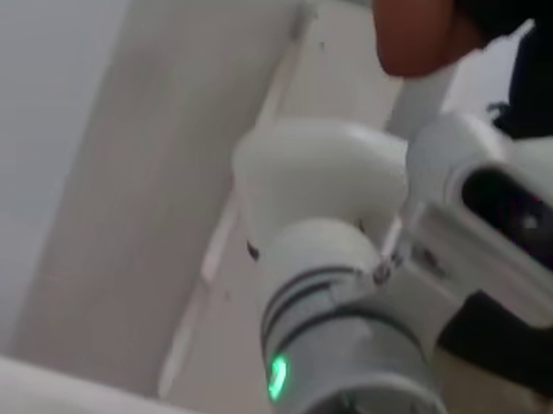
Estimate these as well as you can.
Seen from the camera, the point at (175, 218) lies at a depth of 1.74 m.
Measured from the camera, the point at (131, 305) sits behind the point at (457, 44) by 0.86 m.
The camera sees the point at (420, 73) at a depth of 0.92 m.
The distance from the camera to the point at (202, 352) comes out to 1.77 m.
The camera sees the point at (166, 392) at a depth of 1.77 m.
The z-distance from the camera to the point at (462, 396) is 0.87 m.
